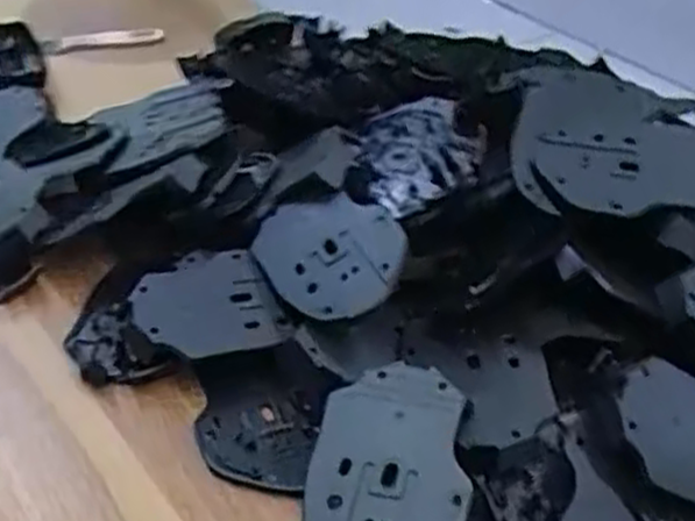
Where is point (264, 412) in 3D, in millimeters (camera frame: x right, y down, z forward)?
(-43, 79, 479)

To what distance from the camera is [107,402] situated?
1.593 feet

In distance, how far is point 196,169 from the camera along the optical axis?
57.1cm

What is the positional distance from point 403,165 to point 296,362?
0.15 m

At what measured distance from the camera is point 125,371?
1.612 ft

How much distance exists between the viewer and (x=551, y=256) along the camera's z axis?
52.1cm

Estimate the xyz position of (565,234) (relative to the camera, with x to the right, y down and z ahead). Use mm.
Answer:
(124, -15, 523)

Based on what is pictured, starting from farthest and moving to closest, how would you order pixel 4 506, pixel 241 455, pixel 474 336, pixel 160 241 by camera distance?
pixel 160 241 → pixel 474 336 → pixel 241 455 → pixel 4 506

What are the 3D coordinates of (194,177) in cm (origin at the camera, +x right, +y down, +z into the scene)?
(-9.5, -5.2, 57.2)

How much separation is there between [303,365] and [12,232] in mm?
202

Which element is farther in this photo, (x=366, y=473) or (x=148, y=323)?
(x=148, y=323)

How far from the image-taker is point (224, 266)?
538 millimetres

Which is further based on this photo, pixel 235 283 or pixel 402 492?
pixel 235 283

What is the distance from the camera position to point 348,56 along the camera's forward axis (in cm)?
66.7

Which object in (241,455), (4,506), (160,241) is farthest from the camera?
(160,241)

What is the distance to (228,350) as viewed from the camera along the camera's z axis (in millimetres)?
491

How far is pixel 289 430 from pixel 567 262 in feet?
0.59

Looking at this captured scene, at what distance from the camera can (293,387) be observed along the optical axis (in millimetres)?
485

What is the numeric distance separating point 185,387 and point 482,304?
16.8cm

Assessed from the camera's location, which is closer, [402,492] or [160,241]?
[402,492]

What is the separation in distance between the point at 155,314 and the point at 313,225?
0.340 ft

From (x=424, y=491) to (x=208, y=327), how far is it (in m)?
0.15

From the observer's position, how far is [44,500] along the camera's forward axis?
0.42m
